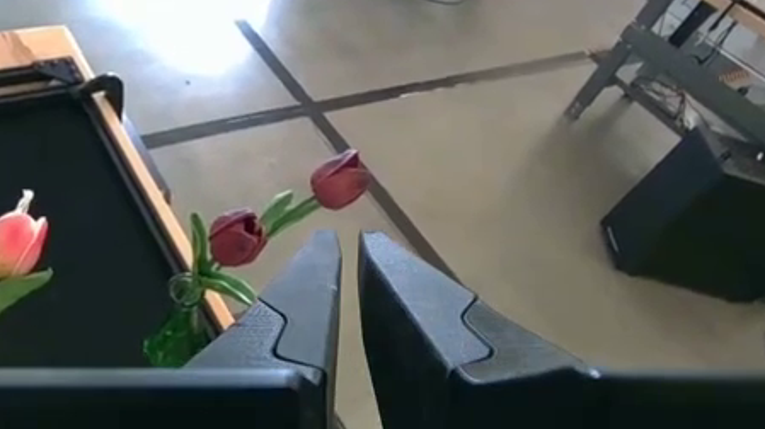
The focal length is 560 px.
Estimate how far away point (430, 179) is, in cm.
220.5
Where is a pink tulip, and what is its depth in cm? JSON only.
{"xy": [12, 242], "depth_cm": 34.7}
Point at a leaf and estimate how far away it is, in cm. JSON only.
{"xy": [0, 293], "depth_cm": 35.7}
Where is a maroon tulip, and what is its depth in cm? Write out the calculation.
Position in the image: (235, 235)
Edge pixels: (230, 211), (243, 264)
Apparent size = √((243 - 230)² + (264 - 211)²) = 55 px
True size ≈ 3.3 cm
Distance from the camera = focal length · true size / apparent size = 560 · 3.3 / 55 = 33.6 cm
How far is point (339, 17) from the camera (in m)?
2.884
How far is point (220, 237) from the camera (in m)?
0.339
